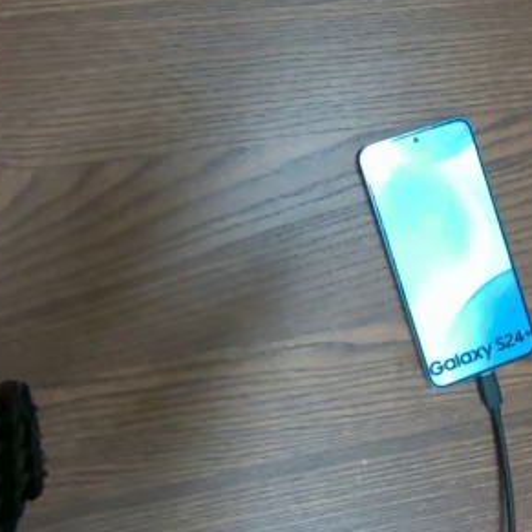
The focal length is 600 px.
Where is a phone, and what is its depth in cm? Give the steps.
Position in the image: (423, 172)
Opposite edges: (410, 131), (486, 370)
Size in the image = sqrt((486 - 410)**2 + (370 - 131)**2) = 251 px
Physical size ~ 15.7 cm
Depth = focal length * physical size / size in the image = 600 * 15.7 / 251 = 37.5 cm
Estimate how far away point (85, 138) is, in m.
0.344
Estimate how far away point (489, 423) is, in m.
0.384
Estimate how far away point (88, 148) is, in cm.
34.4
